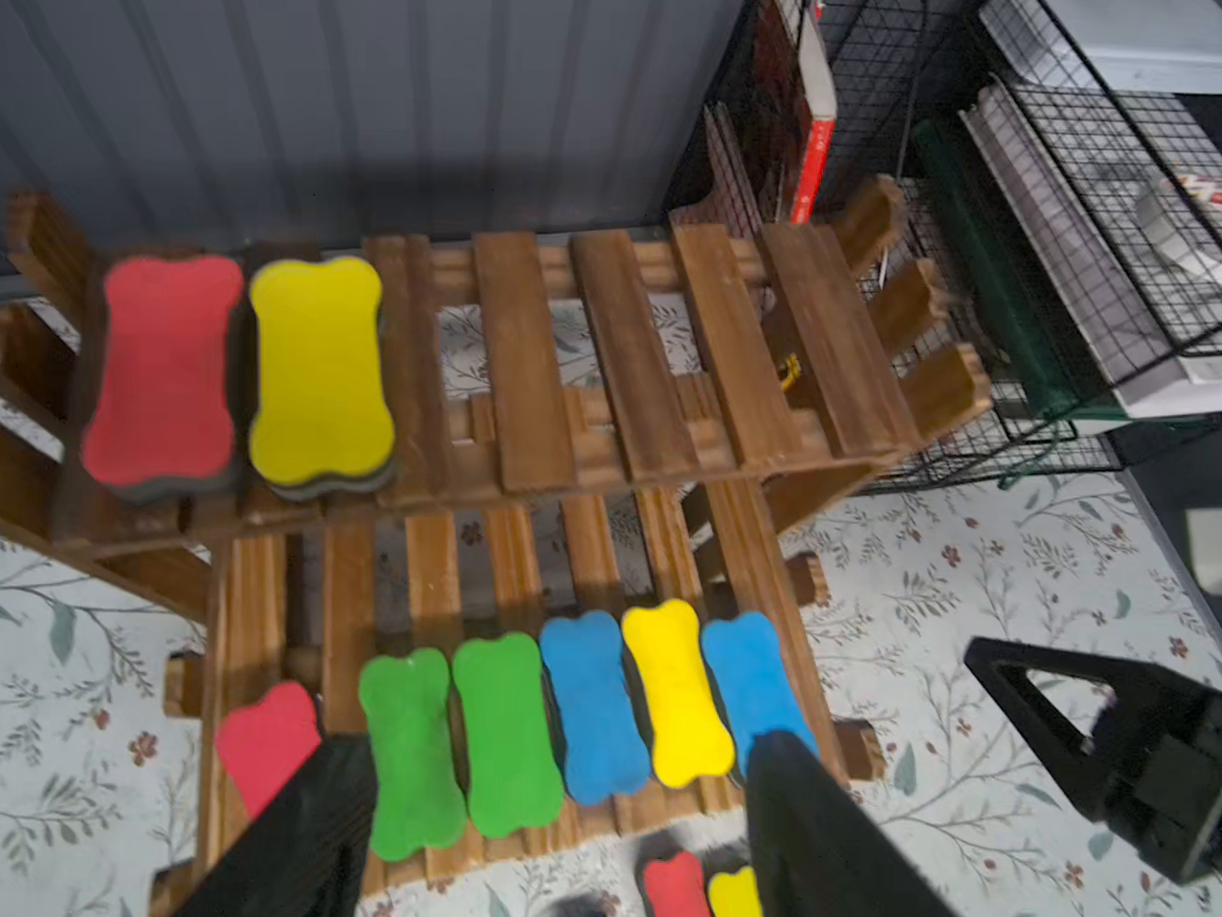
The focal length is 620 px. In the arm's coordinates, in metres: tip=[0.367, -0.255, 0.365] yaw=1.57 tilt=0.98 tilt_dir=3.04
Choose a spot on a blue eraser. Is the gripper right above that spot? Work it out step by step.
Blue eraser: pixel (579, 642)
Going straight down, the gripper lands at: (490, 771)
Error right in the picture ≈ 0.038 m
Error up in the picture ≈ 0.048 m
Picture right, in the arm's axes = (cos(yaw), sin(yaw)) = (cos(1.57), sin(1.57)) = (0.001, 1.000)
Picture up, in the arm's axes = (-sin(yaw), cos(yaw)) = (-1.000, 0.001)
Move = error right × picture right + error up × picture up = 0.038 × (0.001, 1.000) + 0.048 × (-1.000, 0.001) = (-0.048, 0.038) m
New position = tip + move = (0.367, -0.255) + (-0.048, 0.038) = (0.319, -0.217) m
Length of the move = √((-0.048)² + 0.038²) = 0.061 m
Lined up (within 0.02 m)? 0.061 ≥ 0.02, so no
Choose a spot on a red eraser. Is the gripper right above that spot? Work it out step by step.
Red eraser: pixel (162, 424)
Going straight down, the gripper lands at: (490, 771)
Error right in the picture ≈ -0.100 m
Error up in the picture ≈ 0.079 m
Picture right, in the arm's axes = (cos(yaw), sin(yaw)) = (cos(1.57), sin(1.57)) = (0.001, 1.000)
Picture up, in the arm's axes = (-sin(yaw), cos(yaw)) = (-1.000, 0.001)
Move = error right × picture right + error up × picture up = -0.100 × (0.001, 1.000) + 0.079 × (-1.000, 0.001) = (-0.079, -0.100) m
New position = tip + move = (0.367, -0.255) + (-0.079, -0.100) = (0.288, -0.355) m
Length of the move = √((-0.079)² + (-0.100)²) = 0.127 m
Lined up (within 0.02 m)? 0.127 ≥ 0.02, so no
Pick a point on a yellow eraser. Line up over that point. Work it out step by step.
Yellow eraser: pixel (694, 749)
Going straight down, the gripper lands at: (490, 771)
Error right in the picture ≈ 0.089 m
Error up in the picture ≈ 0.007 m
Picture right, in the arm's axes = (cos(yaw), sin(yaw)) = (cos(1.57), sin(1.57)) = (0.001, 1.000)
Picture up, in the arm's axes = (-sin(yaw), cos(yaw)) = (-1.000, 0.001)
Move = error right × picture right + error up × picture up = 0.089 × (0.001, 1.000) + 0.007 × (-1.000, 0.001) = (-0.007, 0.089) m
New position = tip + move = (0.367, -0.255) + (-0.007, 0.089) = (0.360, -0.166) m
Length of the move = √((-0.007)² + 0.089²) = 0.089 m
Lined up to begin with (within 0.02 m)? 0.089 ≥ 0.02, so no
